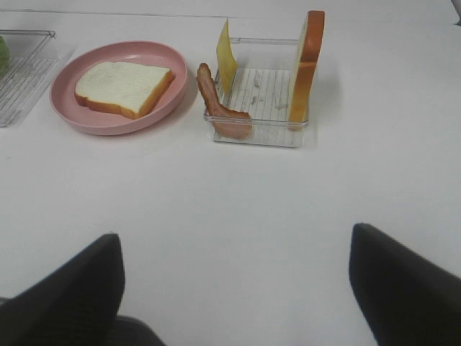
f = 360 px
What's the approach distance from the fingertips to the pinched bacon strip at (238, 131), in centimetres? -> 35
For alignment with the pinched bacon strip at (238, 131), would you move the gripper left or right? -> right
